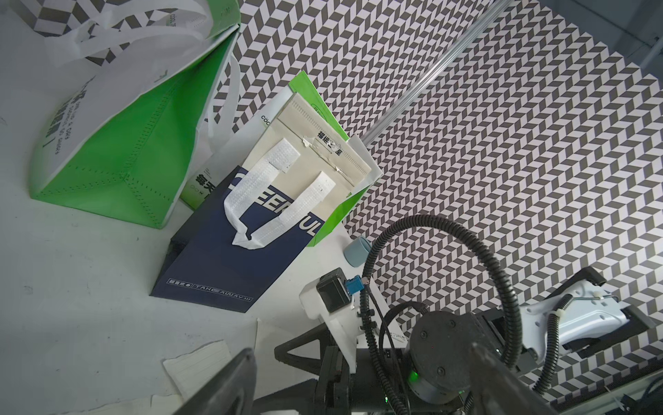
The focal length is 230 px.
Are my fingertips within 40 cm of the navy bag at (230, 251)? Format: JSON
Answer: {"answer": true}
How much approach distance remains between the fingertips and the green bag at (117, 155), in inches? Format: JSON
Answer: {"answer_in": 7.8}
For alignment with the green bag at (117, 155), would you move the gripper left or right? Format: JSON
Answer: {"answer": "left"}
